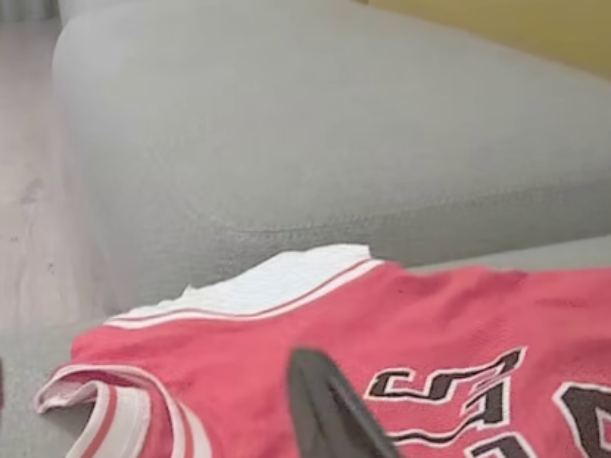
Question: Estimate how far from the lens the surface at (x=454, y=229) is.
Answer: Estimated at 62.7 cm.

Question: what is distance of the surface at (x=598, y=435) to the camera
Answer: Maybe 28.3 cm.

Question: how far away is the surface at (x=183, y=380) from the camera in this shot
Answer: Roughly 31.9 cm.

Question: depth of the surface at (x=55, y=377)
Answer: Close to 31.4 cm.

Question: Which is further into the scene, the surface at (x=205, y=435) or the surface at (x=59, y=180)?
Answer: The surface at (x=59, y=180), by depth.

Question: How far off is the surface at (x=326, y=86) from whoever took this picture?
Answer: 81.2 cm.

